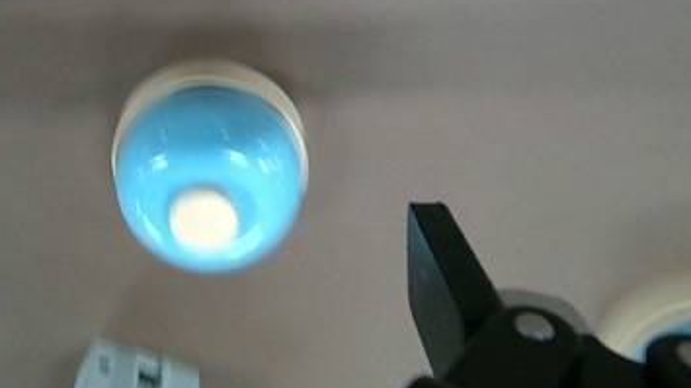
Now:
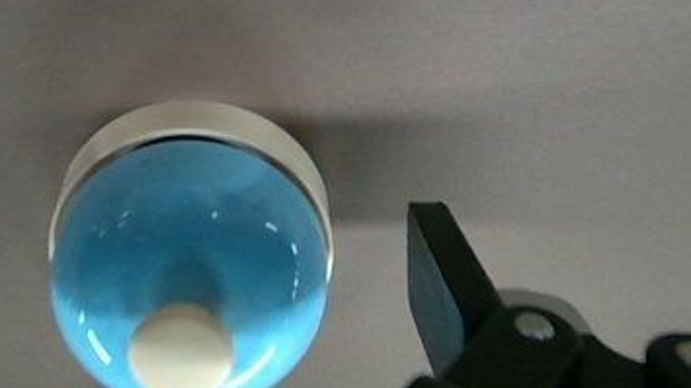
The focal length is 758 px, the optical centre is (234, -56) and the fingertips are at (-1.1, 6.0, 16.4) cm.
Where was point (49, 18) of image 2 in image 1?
[111, 4]
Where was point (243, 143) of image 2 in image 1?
[244, 90]
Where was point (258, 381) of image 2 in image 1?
[252, 241]
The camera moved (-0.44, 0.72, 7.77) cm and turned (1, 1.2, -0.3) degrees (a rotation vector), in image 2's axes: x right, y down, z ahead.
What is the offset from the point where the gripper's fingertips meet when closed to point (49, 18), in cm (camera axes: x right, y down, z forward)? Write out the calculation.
Same point in image 1: (111, 4)
Lens distortion: small
Corrected for the turn = (111, 4) rotated by (-1, -1.2, 0.3) degrees = (94, 17)
Shift in x = 94 - 49 = 45 px
Pixels from centre = 94 - 234 = -140 px
Depth = (focal length * move right - pixels from centre * move ahead) / shift = (758 * (-0.44) - (-140) * 7.77) / 45 = (-333.52 - (-1087.8)) / 45 = 754.28 / 45 = 16.8 cm
Right of the camera = (x - centre x) * depth / focal length = (49 - 234) * 16.8 / 758 = -4.1 cm
Down from the camera = (y - centre y) * depth / focal length = (18 - (-56)) * 16.8 / 758 = 1.6 cm
From the fingertips = (right, down, depth) - fingertips = (-4.1, 1.6, 16.8) - (-1.1, 6.0, 16.4) = (-3.0, -4.4, 0.4) cm
Between the fingers? no
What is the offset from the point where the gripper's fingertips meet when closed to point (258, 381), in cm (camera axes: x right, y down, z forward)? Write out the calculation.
Same point in image 1: (252, 241)
Lens distortion: small
Corrected for the turn = (252, 241) rotated by (-1, -1.2, 0.3) degrees = (235, 256)
Shift in y = 256 - 381 = -125 px
Pixels from centre = 256 - (-56) = 312 px
Depth = (focal length * move down - pixels from centre * move ahead) / shift = (758 * 0.72 - 312 * 7.77) / (-125) = (545.76 - 2424.24) / (-125) = -1878.48 / (-125) = 15.0 cm
Right of the camera = (x - centre x) * depth / focal length = (258 - 234) * 15.0 / 758 = 0.5 cm
Down from the camera = (y - centre y) * depth / focal length = (381 - (-56)) * 15.0 / 758 = 8.6 cm
From the fingertips = (right, down, depth) - fingertips = (0.5, 8.6, 15.0) - (-1.1, 6.0, 16.4) = (1.6, 2.6, -1.4) cm
Between the fingers? no
